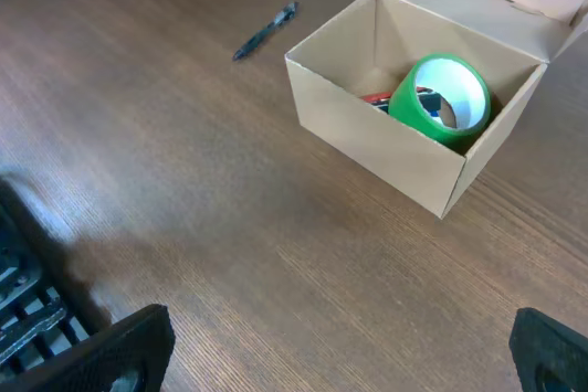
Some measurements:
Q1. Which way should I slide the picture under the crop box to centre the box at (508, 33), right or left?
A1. left

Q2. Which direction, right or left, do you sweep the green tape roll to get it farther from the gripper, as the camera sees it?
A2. right

